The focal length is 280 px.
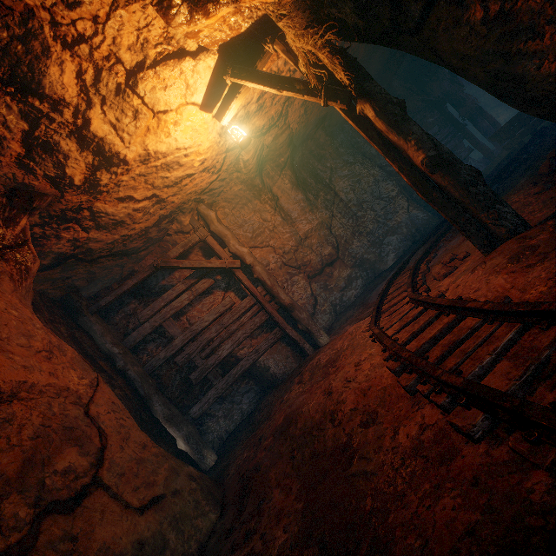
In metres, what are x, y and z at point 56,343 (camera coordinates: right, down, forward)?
(-2.92, 0.87, 3.67)

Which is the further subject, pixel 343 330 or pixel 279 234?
pixel 279 234

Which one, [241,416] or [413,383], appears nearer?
[413,383]

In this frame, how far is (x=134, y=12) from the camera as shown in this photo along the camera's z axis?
9.39 ft

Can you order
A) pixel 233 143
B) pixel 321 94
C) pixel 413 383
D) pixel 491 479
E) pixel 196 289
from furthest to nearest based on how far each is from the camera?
1. pixel 196 289
2. pixel 233 143
3. pixel 321 94
4. pixel 413 383
5. pixel 491 479

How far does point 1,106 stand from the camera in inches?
106

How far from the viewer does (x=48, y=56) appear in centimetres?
269

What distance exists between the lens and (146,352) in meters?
6.29

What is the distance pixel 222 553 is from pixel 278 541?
30.9 inches

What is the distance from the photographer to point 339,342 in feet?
16.5

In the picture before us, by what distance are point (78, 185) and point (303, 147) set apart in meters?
6.41

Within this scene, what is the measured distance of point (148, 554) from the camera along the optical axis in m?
2.57

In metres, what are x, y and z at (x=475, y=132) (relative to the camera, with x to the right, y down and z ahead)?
(10.76, -7.93, 15.14)

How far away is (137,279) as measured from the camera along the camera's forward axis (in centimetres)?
619

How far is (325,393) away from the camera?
11.2 feet

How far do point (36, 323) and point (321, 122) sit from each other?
8.25m

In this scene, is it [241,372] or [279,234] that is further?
[279,234]

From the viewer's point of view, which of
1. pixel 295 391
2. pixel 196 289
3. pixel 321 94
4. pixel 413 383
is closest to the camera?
pixel 413 383

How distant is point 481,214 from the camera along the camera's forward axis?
3264mm

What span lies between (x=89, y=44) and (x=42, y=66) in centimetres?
51

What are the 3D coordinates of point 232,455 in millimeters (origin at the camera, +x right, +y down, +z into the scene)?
(-741, 2886, 4516)

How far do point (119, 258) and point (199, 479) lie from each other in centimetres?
469

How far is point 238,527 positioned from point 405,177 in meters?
4.35
